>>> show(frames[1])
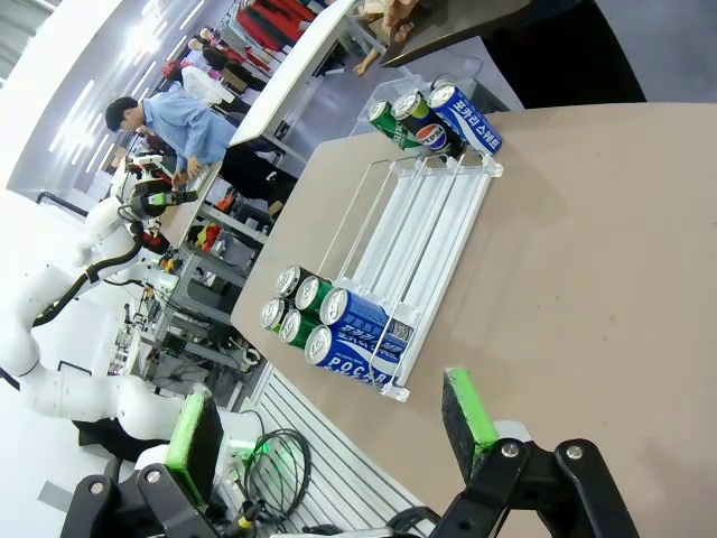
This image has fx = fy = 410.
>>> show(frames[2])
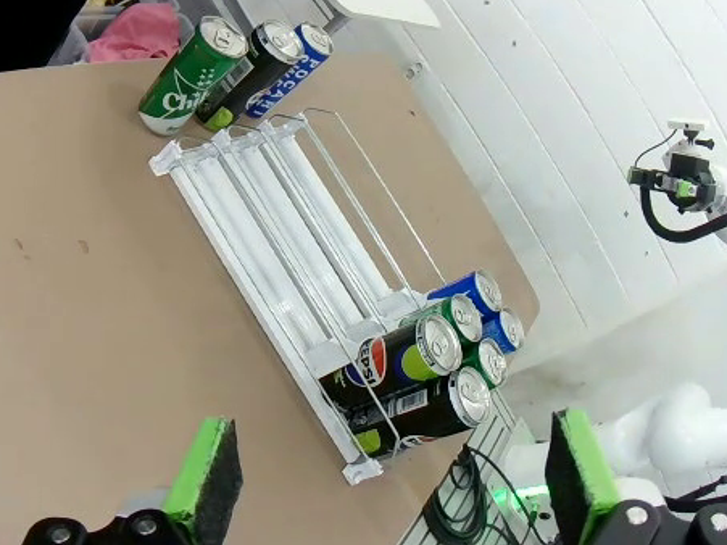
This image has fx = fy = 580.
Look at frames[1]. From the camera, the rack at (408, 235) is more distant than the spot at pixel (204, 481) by 57.9 cm.
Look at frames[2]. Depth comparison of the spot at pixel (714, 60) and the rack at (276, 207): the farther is the spot at pixel (714, 60).
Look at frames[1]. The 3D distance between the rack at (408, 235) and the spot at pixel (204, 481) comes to 60.9 cm.
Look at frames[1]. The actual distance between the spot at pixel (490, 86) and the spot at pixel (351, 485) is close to 219.5 cm.
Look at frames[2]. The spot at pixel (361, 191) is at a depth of 79.7 cm.
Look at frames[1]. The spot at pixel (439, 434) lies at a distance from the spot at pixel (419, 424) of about 3.8 cm.
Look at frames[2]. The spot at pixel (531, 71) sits 168.8 cm from the camera.
